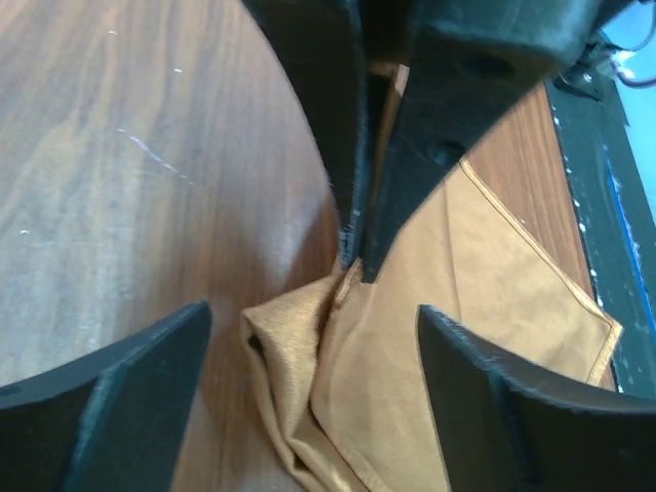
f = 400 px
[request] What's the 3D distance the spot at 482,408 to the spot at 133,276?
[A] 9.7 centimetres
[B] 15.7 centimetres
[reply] B
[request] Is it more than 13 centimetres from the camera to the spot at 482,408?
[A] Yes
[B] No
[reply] B
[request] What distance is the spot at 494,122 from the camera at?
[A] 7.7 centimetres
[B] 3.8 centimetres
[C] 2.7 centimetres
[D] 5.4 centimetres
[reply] A
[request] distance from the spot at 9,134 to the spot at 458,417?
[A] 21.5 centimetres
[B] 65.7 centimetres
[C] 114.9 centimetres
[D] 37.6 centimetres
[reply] A
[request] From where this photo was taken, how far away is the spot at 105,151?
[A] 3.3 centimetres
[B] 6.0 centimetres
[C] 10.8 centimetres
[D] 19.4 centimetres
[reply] D
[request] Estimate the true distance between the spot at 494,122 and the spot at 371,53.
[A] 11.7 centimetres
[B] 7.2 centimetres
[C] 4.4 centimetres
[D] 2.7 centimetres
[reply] D
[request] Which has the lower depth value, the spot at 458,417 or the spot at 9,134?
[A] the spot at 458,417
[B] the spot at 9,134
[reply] A
